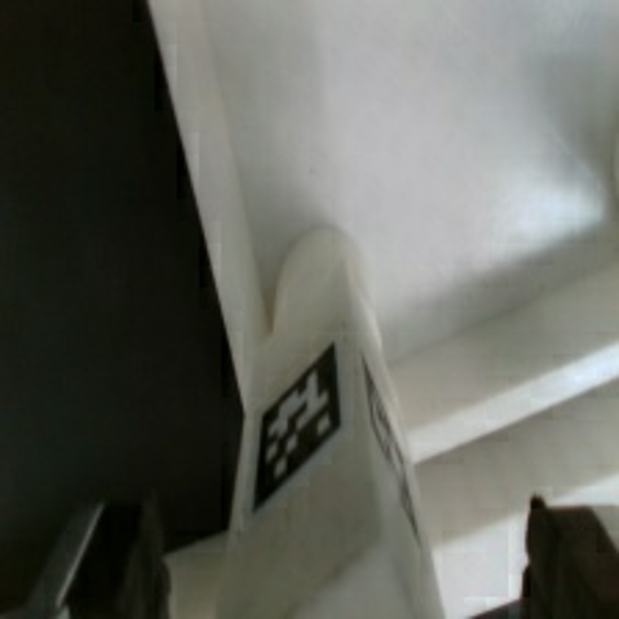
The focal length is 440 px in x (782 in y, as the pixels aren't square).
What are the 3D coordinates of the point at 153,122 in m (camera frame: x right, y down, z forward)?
(-0.050, -0.032, 0.137)

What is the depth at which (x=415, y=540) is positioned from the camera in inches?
3.22

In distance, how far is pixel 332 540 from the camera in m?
0.064

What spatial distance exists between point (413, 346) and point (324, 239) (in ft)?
0.131

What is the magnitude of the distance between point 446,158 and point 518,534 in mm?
73

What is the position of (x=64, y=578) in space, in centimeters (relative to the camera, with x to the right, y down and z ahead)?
(-3.9, 2.4, 6.8)

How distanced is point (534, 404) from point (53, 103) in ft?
0.511

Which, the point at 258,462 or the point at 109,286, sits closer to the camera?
the point at 258,462

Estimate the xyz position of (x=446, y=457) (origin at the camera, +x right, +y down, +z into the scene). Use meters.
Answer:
(0.049, 0.032, 0.163)

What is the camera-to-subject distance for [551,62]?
0.444 ft

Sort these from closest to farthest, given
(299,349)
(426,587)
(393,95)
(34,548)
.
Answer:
(426,587)
(299,349)
(393,95)
(34,548)

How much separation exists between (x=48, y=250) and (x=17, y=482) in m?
0.057

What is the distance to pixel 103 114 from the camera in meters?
0.136

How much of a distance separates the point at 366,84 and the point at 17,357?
131mm

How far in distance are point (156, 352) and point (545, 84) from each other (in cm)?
13.8

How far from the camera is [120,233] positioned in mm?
145

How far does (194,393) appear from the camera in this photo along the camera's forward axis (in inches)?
6.27

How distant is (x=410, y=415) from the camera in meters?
0.138

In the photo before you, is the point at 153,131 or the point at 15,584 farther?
the point at 15,584

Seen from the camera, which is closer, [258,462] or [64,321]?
[258,462]

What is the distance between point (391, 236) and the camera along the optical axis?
0.146 meters

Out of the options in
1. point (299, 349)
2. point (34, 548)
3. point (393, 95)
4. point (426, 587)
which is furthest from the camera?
point (34, 548)

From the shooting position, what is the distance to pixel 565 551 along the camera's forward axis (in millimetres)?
73
